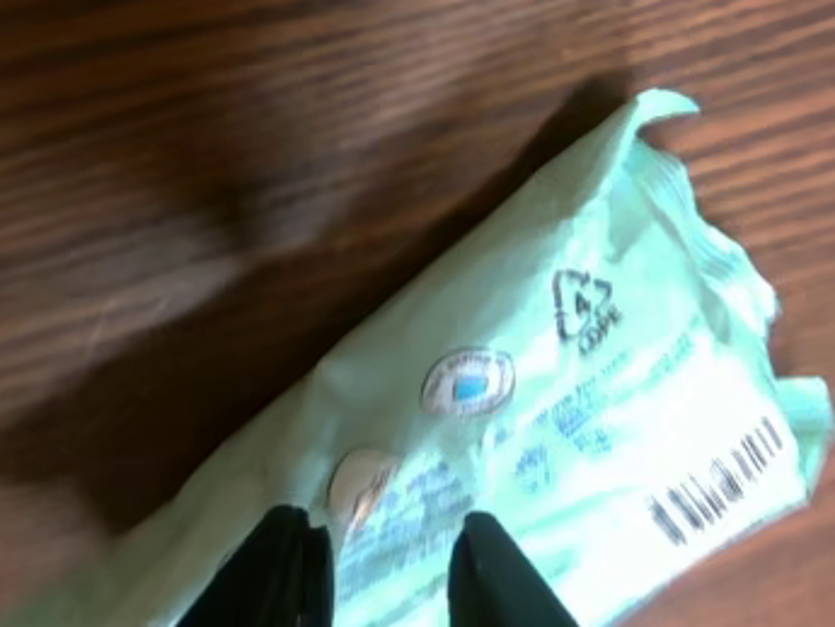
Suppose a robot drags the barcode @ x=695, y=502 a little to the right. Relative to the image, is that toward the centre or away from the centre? Away from the centre
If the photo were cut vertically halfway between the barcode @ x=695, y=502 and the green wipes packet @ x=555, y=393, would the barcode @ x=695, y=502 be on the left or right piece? Right
